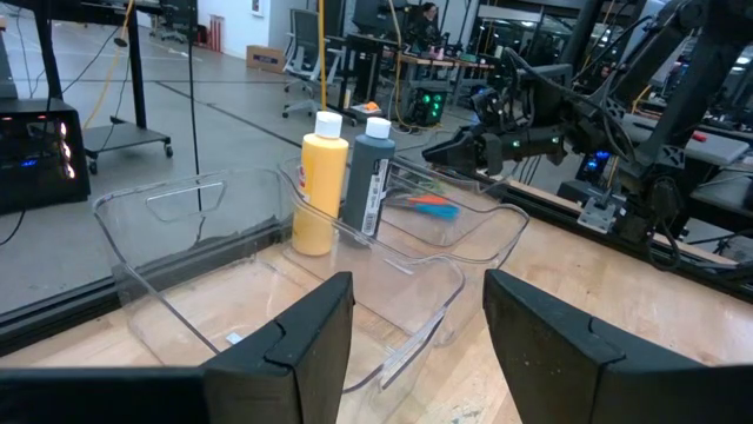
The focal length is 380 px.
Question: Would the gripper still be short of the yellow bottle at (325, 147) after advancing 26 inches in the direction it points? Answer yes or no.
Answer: No

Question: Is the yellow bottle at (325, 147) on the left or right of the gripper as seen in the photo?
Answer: Left, I think.

